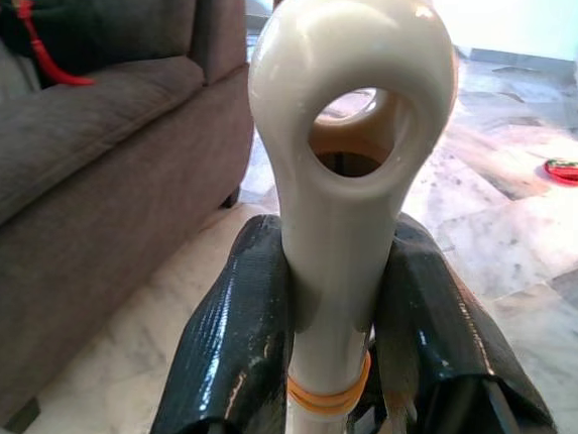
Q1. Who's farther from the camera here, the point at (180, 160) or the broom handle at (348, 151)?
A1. The point at (180, 160)

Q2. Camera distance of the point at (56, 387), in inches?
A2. 34.5 inches

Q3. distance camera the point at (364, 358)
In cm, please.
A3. 10.4 centimetres

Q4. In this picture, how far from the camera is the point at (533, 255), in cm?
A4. 116.5 centimetres

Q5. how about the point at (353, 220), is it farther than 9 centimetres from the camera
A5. No

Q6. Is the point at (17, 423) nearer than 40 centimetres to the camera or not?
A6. No

